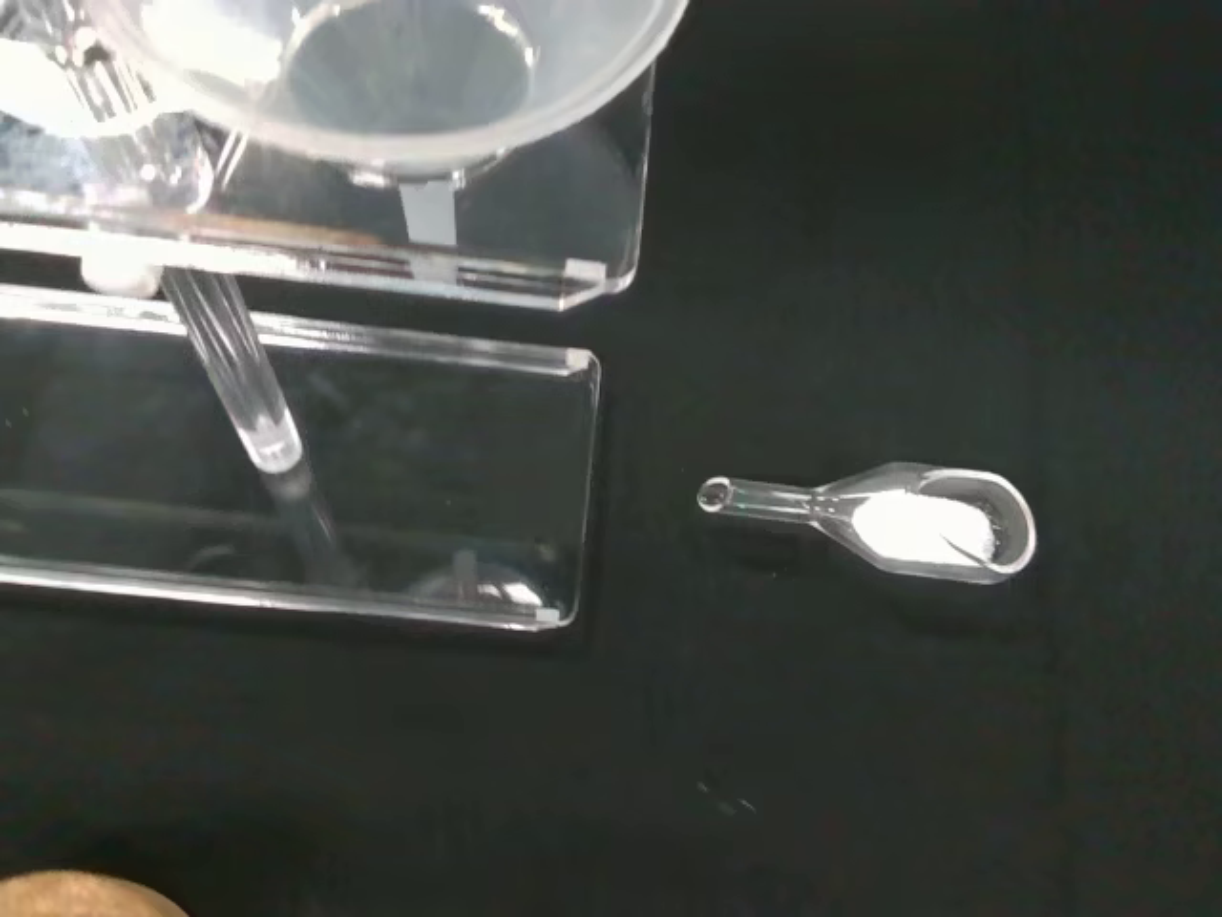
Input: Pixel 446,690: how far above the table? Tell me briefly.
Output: It's 0 mm up.
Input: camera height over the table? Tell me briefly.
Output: The camera is at 352 mm.
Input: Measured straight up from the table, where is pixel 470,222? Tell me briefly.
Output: It's 185 mm up.
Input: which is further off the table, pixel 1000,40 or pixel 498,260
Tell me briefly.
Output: It's pixel 498,260.
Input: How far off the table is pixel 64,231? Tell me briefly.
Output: It's 180 mm up.
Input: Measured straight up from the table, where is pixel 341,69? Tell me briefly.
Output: Its height is 187 mm.
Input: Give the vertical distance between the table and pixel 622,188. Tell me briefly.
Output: Its height is 185 mm.
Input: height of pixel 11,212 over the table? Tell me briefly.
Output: Its height is 183 mm.
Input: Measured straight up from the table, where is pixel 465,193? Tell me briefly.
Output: Its height is 185 mm.
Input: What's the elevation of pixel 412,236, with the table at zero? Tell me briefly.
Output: Its height is 184 mm.
